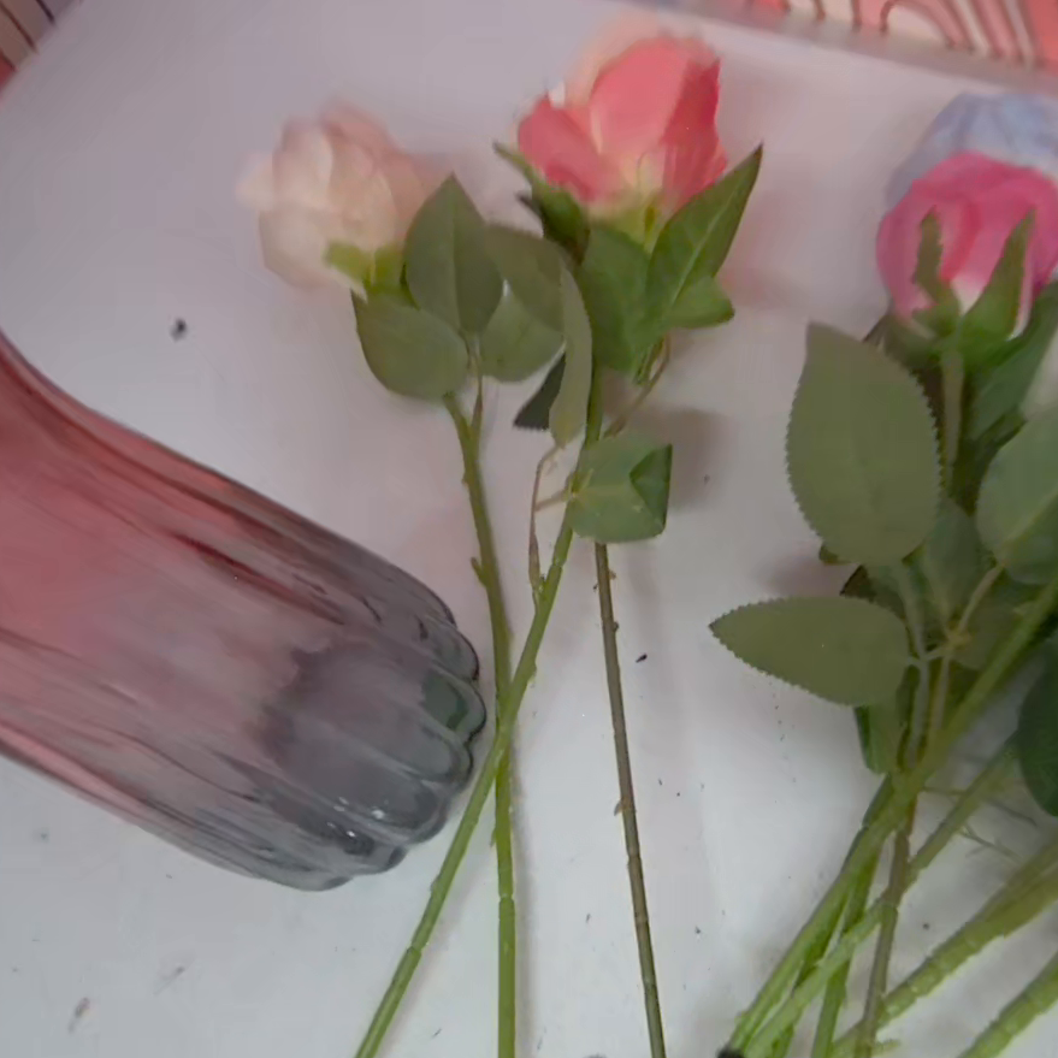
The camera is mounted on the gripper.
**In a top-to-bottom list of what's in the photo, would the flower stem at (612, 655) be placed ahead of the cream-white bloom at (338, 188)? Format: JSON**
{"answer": "no"}

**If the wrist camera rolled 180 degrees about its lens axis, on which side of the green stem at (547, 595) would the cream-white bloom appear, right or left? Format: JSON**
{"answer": "right"}

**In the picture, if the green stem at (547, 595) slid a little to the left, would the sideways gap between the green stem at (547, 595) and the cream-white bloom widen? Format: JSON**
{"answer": "no"}

